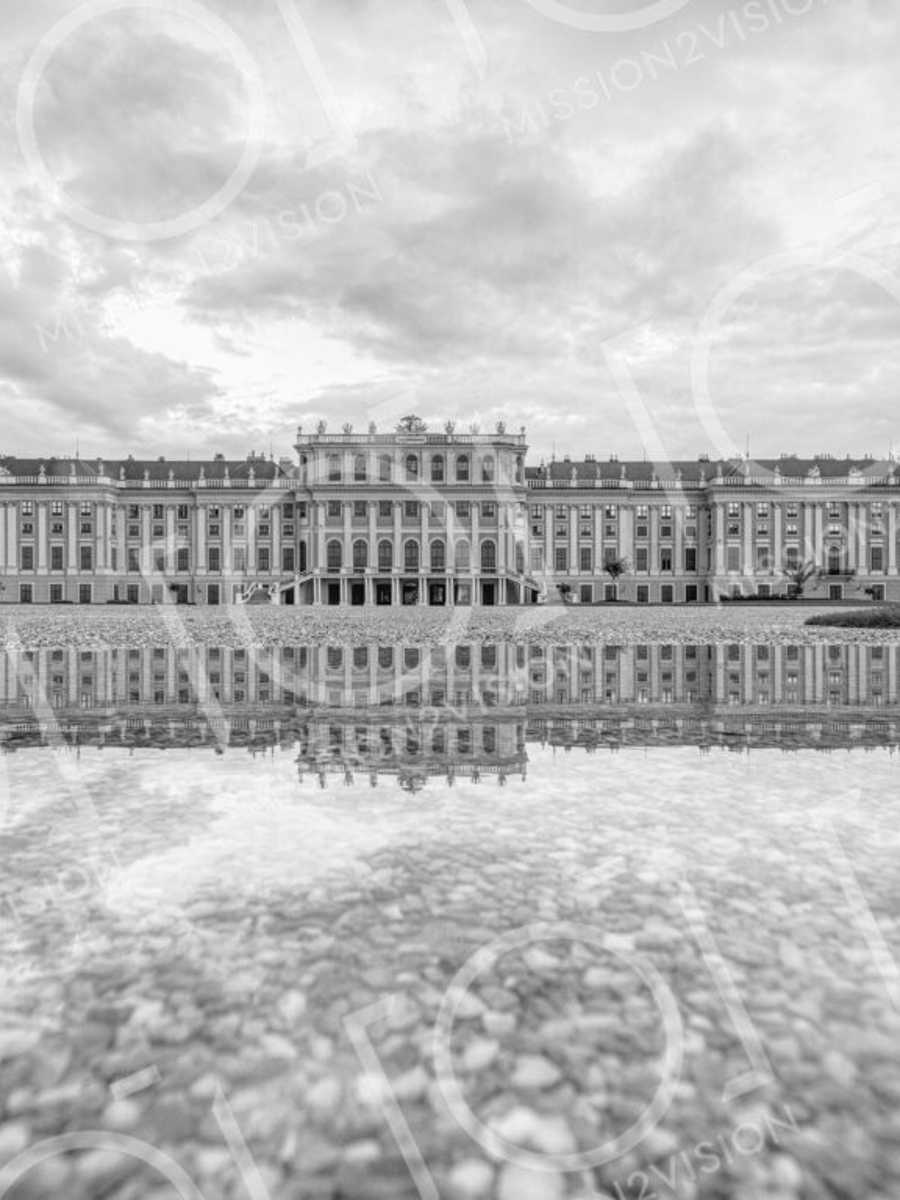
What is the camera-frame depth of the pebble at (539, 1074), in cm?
222.7
